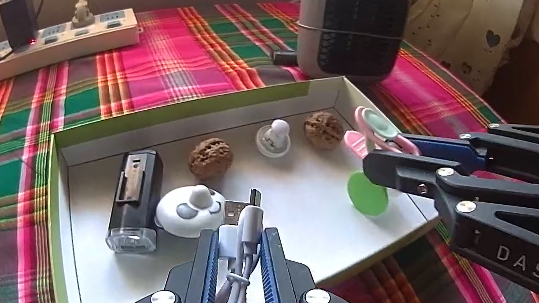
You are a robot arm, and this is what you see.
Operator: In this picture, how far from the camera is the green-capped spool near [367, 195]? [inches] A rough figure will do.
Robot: 8
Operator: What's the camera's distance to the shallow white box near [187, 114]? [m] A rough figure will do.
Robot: 0.22
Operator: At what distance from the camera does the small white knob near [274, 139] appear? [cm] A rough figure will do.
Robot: 22
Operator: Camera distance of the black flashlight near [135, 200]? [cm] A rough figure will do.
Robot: 17
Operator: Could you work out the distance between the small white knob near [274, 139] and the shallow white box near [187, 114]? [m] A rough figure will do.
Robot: 0.06
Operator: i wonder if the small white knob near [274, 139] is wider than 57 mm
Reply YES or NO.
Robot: NO
